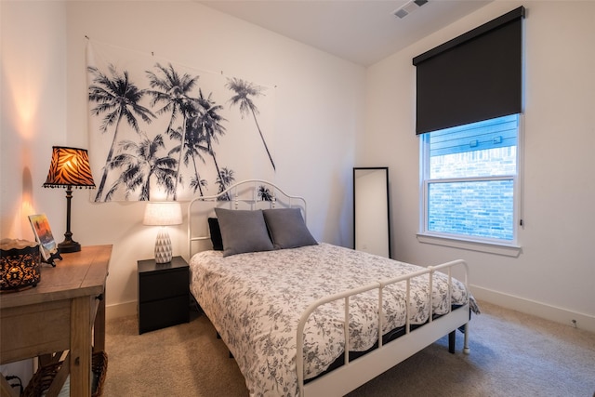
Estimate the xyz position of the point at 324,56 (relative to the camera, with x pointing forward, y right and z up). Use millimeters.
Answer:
(3732, 382, 1979)

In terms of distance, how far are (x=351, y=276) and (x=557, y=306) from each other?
2058mm

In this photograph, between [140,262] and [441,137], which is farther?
[441,137]

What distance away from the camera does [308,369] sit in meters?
1.08

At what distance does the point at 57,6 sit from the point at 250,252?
2.41 m

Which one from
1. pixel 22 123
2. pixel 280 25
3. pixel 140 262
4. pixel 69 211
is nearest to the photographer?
pixel 22 123

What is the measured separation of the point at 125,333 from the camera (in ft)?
7.09

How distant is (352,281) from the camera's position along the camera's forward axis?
5.64ft

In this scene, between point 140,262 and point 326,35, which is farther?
point 326,35

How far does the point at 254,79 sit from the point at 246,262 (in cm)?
216

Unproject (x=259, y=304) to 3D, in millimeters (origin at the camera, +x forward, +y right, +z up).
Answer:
(1383, -194, -546)

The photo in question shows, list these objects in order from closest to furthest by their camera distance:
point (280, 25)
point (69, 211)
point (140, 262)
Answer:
1. point (69, 211)
2. point (140, 262)
3. point (280, 25)

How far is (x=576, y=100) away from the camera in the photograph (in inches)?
89.9

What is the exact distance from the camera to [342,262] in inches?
85.7

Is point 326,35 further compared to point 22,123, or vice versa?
point 326,35

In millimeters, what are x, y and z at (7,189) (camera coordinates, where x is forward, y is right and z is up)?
(1153, -1245, 40)

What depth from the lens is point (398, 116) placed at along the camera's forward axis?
3.70 metres

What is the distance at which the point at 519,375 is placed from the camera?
1.67 metres

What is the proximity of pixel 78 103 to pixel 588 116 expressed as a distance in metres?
4.25

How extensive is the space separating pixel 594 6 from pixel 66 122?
4.40 meters

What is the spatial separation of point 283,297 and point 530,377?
1.62m

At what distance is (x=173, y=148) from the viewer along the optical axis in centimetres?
265

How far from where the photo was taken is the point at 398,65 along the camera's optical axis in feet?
12.1
